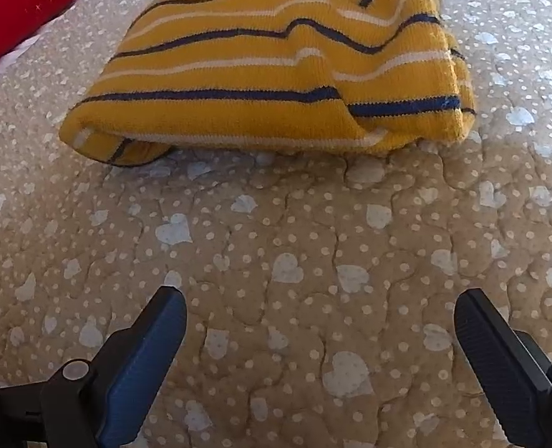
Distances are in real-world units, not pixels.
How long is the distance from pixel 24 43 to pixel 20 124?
35.1 cm

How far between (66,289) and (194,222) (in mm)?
78

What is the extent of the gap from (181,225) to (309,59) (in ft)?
0.312

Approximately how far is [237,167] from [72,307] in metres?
0.110

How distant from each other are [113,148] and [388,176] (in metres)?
0.133

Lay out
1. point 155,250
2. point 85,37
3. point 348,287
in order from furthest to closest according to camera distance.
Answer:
1. point 85,37
2. point 155,250
3. point 348,287

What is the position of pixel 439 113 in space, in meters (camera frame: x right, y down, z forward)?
(0.063, -0.042, 0.134)

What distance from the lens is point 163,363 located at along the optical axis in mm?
98

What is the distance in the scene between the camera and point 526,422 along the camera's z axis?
2.38 inches

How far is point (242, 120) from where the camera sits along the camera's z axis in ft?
0.504

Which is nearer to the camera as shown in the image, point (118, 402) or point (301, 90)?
point (118, 402)

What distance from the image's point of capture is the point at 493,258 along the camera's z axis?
0.134 m

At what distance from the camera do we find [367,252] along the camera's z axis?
150mm

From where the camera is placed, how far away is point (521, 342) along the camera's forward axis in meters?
0.080

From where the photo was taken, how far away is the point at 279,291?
0.492 feet

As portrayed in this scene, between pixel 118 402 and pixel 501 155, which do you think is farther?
pixel 501 155

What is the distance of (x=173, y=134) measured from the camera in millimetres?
160

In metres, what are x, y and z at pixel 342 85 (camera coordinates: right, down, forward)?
(0.027, -0.057, 0.149)

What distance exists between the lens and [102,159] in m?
0.184

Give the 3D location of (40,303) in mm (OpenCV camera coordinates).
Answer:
(-124, 44, 171)

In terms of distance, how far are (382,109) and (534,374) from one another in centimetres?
11.2

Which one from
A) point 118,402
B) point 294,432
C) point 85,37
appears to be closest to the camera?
point 118,402
